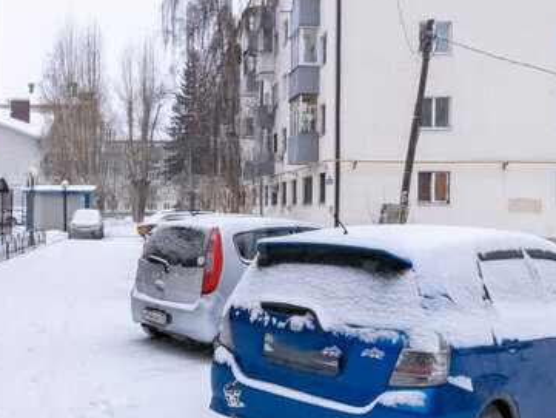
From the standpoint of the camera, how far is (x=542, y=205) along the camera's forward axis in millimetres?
30552

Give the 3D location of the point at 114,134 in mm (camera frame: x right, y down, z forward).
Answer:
(-11102, -5072, 55038)

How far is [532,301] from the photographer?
5.27 m

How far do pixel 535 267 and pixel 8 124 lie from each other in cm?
5493

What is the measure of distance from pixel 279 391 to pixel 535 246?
2.06 m

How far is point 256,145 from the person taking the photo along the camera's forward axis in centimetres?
4670

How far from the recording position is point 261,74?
47025mm

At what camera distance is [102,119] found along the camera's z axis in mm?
54050

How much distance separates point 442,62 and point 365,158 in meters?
4.12

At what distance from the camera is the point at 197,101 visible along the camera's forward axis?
106 ft

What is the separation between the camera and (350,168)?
30.1m

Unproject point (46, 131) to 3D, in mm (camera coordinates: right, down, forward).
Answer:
(-16444, -5608, 56960)

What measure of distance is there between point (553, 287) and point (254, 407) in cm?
209

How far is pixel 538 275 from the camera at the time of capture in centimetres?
555

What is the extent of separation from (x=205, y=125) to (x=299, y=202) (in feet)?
21.1

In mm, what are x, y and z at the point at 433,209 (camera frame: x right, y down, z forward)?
(5126, 72, 29960)

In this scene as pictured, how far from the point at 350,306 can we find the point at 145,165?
1844 inches

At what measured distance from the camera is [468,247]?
5096mm
